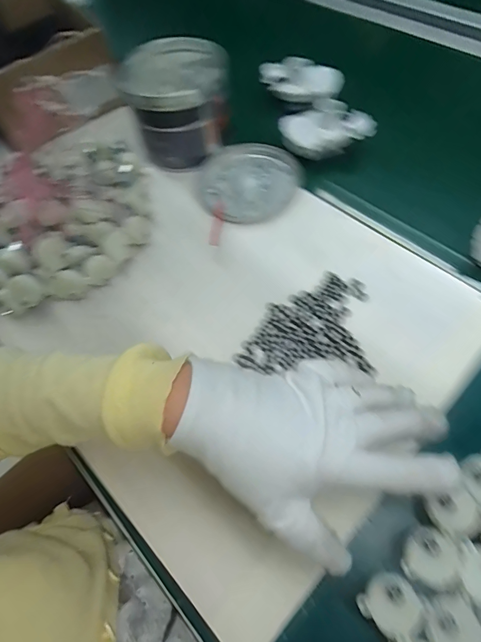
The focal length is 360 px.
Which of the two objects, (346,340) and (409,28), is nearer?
(346,340)

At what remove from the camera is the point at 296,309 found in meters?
0.377

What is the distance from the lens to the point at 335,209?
0.435m

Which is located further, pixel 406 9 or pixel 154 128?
pixel 406 9

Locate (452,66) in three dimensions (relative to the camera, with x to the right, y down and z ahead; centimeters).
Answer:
(41.9, -50.3, 71.6)

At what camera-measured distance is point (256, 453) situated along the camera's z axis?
20.3 cm

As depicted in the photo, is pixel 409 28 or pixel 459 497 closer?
pixel 459 497

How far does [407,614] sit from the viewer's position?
0.233m

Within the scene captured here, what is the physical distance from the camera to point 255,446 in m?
0.203

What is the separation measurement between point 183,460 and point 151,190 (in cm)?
34.0

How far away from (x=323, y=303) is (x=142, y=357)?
8.34 inches

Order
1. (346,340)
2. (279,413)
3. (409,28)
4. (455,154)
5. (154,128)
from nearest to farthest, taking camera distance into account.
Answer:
(279,413)
(346,340)
(154,128)
(409,28)
(455,154)

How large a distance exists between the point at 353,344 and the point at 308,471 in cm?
17.7

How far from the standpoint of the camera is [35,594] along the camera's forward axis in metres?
0.208

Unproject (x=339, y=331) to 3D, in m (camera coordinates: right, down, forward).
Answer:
(0.100, 0.011, 0.363)

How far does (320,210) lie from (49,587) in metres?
0.423

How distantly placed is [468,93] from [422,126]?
0.316 ft

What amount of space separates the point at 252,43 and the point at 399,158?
441 mm

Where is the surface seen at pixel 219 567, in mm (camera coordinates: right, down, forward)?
(-16, 192, 282)

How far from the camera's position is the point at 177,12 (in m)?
0.864

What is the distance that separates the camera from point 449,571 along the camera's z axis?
0.801 ft

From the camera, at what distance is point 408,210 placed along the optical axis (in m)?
0.889

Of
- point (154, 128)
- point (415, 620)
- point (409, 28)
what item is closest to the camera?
point (415, 620)
